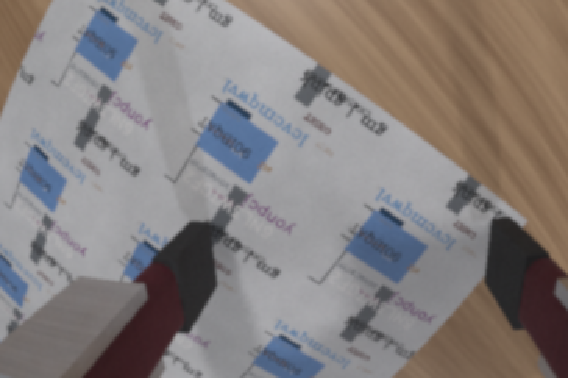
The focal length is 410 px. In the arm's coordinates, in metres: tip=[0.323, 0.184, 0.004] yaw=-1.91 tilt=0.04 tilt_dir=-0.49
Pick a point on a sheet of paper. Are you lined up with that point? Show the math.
Sheet of paper: at (233, 149)
Spot straight below the gripper: (350, 244)
Gap right in the picture ≈ -0.041 m
Gap up in the picture ≈ 0.036 m
Picture right, in the arm's axes = (cos(yaw), sin(yaw)) = (cos(-1.91), sin(-1.91)) = (-0.333, -0.943)
Picture up, in the arm's axes = (-sin(yaw), cos(yaw)) = (0.943, -0.333)
Move = gap right × picture right + gap up × picture up = -0.041 × (-0.333, -0.943) + 0.036 × (0.943, -0.333) = (0.048, 0.027) m
Goal = tip + move = (0.323, 0.184) + (0.048, 0.027) = (0.371, 0.211) m
Length of the move = √(0.048² + 0.027²) = 0.055 m
Lined up (within 0.02 m)? 0.055 ≥ 0.02, so no
